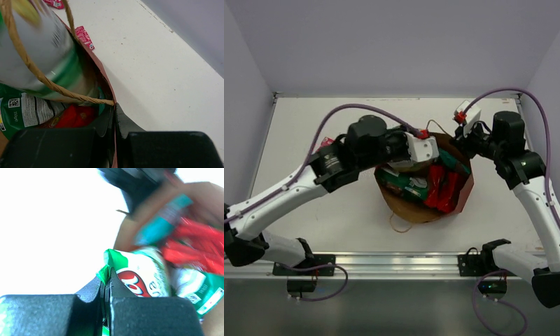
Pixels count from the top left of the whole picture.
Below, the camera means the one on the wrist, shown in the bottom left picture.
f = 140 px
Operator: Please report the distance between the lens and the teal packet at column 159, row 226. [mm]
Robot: About 261 mm.
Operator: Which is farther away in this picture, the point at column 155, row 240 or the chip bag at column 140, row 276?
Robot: The point at column 155, row 240.
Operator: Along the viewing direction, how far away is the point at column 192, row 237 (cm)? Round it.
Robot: About 28 cm.
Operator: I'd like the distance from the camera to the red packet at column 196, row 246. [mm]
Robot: About 276 mm.
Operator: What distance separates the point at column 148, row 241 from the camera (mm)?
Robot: About 268 mm.
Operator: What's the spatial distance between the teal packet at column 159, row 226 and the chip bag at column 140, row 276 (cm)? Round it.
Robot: About 14 cm.
